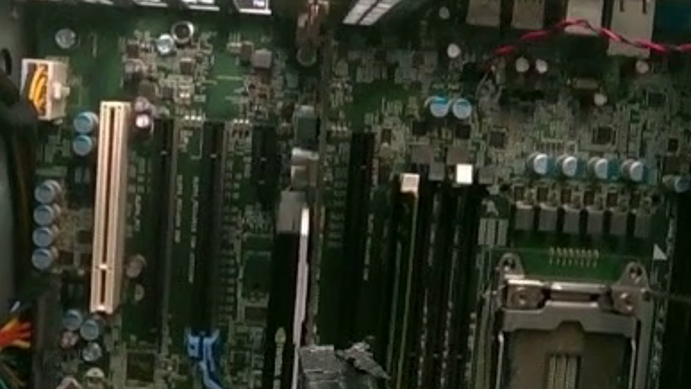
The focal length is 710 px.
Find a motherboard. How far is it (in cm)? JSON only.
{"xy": [425, 198], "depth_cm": 29.3}
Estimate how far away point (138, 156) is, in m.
0.294
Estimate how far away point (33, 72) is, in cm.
26.7
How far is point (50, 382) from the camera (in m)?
0.290
